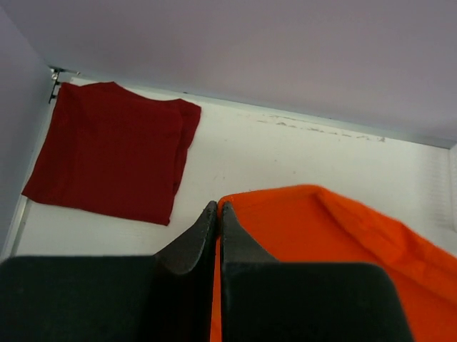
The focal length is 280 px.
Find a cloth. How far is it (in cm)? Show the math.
Position in the image: (108, 162)
Endpoints: (46, 136), (183, 168)
Size in pixels = √((183 - 46)² + (168 - 136)²) = 141 px
Actual size ≈ 22.7 cm
Depth = focal length × actual size / size in pixels = 280 × 22.7 / 141 = 45.1 cm
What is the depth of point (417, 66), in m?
0.43
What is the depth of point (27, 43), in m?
0.47
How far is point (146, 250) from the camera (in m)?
0.47
